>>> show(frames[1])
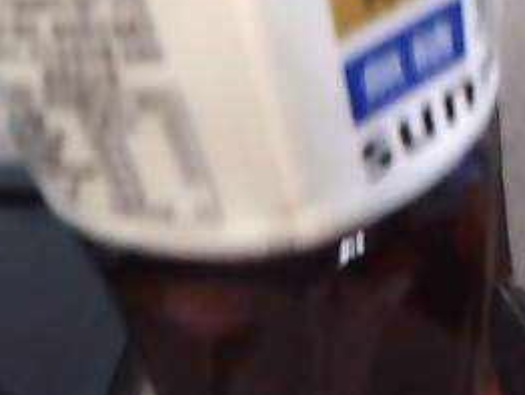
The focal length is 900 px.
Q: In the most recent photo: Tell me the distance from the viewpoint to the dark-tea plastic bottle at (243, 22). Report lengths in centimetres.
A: Depth: 8.2 cm.
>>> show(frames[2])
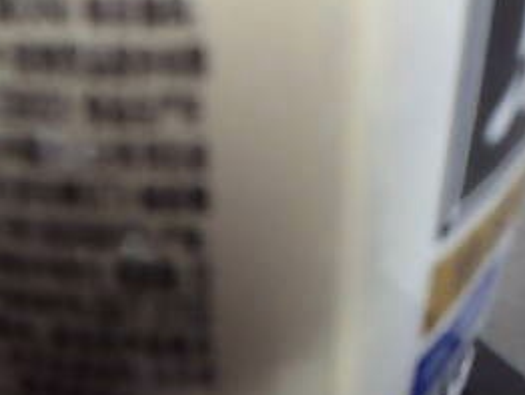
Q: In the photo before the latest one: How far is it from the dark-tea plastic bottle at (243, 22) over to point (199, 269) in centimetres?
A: Just about 3.6 cm.
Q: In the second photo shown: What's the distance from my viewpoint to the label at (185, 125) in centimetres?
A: Depth: 5.8 cm.
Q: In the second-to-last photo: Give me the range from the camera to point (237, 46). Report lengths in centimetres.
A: Roughly 8.3 cm from the viewpoint.
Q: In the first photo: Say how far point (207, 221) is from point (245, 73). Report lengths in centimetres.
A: ~2.0 cm
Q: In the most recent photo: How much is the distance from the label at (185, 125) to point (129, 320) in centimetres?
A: About 1.7 cm, straight-line.
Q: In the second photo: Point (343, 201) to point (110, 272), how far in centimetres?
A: My estimate is 1.7 cm.
